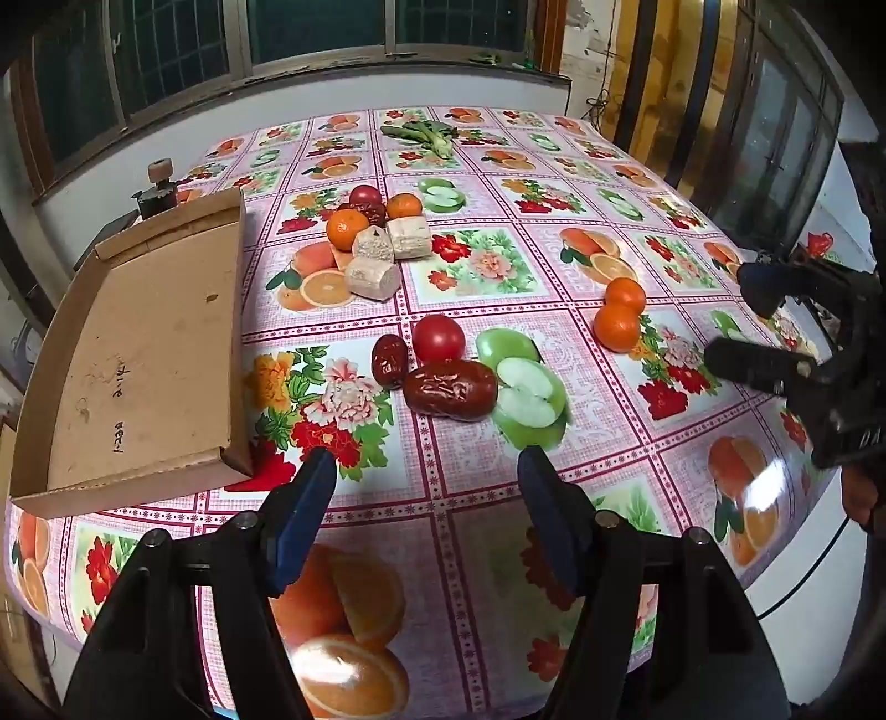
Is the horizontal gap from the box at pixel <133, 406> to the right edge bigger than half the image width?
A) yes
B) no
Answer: A)
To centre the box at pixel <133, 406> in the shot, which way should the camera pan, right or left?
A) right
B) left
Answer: B)
